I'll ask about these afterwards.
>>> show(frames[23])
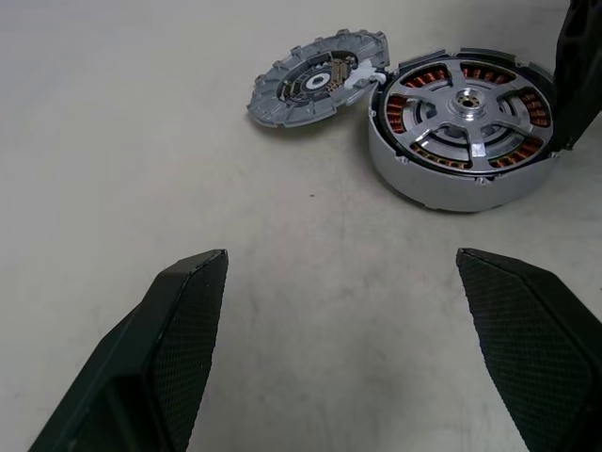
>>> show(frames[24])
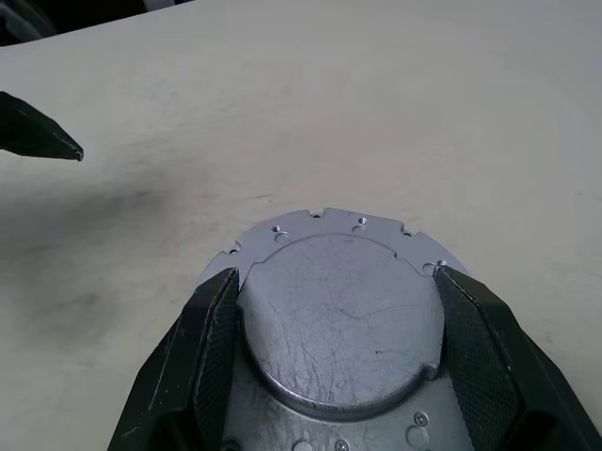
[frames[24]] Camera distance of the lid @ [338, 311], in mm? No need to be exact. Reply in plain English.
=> The image puts the lid @ [338, 311] at a depth of 95mm.
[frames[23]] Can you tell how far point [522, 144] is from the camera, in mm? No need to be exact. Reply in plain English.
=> Looking through the camera, point [522, 144] is about 164mm away.
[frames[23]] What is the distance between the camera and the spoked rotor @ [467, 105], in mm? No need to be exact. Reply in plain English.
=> The camera sees the spoked rotor @ [467, 105] at a depth of 177mm.
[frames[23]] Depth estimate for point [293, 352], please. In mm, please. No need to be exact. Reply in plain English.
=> The camera sees point [293, 352] at a depth of 151mm.
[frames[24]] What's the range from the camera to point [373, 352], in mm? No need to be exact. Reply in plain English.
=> The distance from the camera to point [373, 352] is 87mm.
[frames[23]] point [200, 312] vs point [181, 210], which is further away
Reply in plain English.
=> Given point [200, 312] and point [181, 210], the farther one from the lens is point [181, 210].
